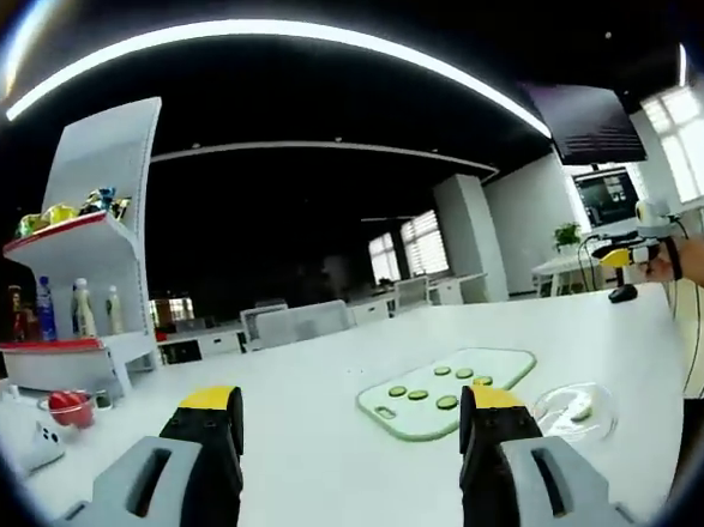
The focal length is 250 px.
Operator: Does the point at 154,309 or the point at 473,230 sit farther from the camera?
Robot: The point at 473,230
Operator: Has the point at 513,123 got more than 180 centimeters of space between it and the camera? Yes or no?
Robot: Yes
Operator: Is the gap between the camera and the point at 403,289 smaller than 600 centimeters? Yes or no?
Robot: Yes
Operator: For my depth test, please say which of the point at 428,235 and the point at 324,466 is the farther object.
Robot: The point at 428,235
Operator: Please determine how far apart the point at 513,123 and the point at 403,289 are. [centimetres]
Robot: 318 centimeters
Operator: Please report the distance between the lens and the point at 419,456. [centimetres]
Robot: 20 centimeters
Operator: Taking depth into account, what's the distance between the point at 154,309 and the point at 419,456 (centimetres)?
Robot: 432 centimeters
